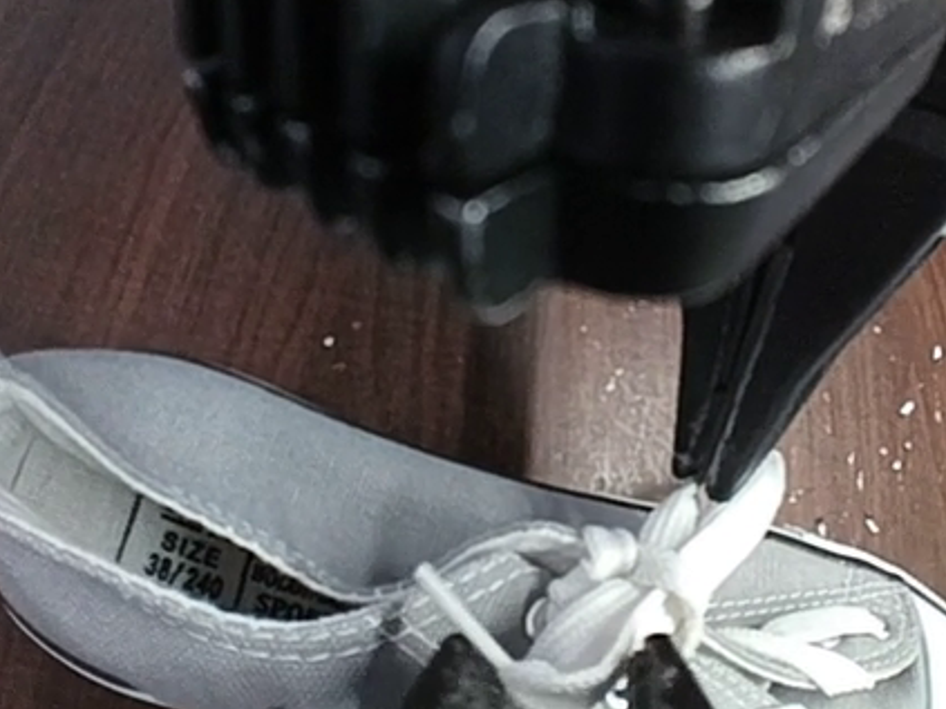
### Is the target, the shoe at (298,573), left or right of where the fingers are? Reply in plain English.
To line up with the shoe at (298,573), the gripper must shift left.

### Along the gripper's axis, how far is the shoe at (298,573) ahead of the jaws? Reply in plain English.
Along where the gripper points, the separation between its tips and the shoe at (298,573) is 16 mm.

